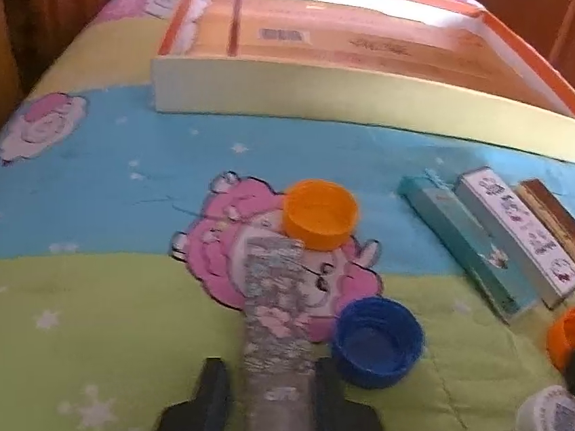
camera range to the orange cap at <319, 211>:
16.4 cm.
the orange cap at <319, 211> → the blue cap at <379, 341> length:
5.7 cm.
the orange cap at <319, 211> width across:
3.0 cm.
